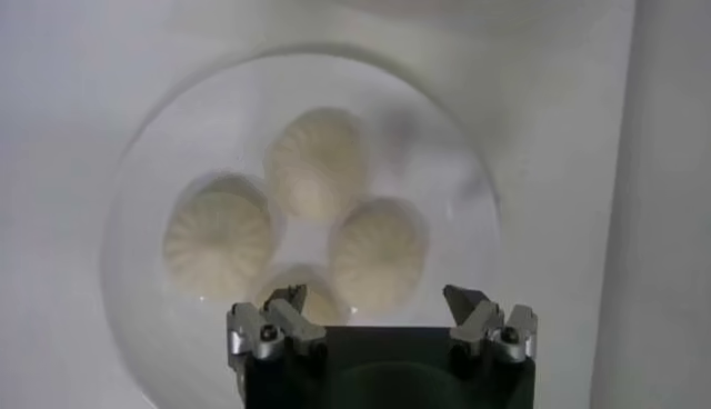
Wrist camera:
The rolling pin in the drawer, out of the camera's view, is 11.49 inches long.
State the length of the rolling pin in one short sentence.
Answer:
The rolling pin is 11.49 inches long.
0.2 m: is the baozi at x=317, y=161 wider than that?
Answer:
No
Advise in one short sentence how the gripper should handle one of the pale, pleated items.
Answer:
Close the jaws gently around its sides so the soft-looking item isn't squashed.
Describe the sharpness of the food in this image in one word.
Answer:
Blurry
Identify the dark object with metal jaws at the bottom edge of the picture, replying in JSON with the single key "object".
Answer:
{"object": "gripper"}
